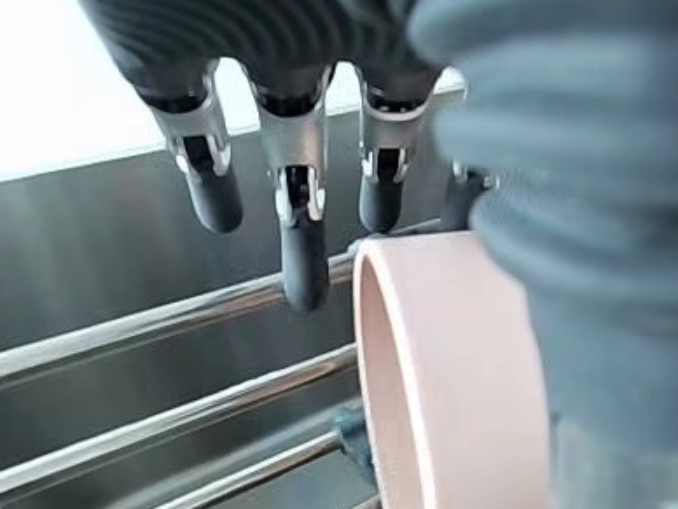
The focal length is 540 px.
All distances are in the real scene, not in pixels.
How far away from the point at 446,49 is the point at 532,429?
53 millimetres

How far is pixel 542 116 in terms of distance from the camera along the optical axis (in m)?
0.048

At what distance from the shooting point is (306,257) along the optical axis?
175mm

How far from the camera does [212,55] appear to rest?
9.3cm

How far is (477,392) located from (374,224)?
0.102m

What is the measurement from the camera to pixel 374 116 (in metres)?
0.141

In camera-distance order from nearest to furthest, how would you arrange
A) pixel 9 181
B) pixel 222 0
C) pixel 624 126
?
pixel 624 126
pixel 222 0
pixel 9 181

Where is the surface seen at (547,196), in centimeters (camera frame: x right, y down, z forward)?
(1.9, -0.5, 5.1)

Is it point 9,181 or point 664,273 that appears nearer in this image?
point 664,273

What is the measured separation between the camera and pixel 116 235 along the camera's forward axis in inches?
11.27

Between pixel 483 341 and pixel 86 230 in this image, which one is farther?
pixel 86 230

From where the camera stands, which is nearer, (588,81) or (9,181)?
(588,81)

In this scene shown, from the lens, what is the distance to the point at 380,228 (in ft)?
0.575

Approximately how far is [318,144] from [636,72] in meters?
0.118

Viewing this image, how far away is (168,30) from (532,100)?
0.193ft

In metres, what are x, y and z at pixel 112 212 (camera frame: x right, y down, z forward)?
(-0.111, -0.019, 0.285)

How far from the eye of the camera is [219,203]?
6.49 inches

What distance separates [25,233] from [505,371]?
25.7cm

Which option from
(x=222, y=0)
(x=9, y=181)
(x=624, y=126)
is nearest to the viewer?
(x=624, y=126)

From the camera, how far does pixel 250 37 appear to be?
0.085m

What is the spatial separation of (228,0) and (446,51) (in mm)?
34

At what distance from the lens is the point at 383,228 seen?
0.575 ft

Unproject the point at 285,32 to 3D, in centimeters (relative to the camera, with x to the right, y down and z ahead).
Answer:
(-0.7, -3.0, 8.2)
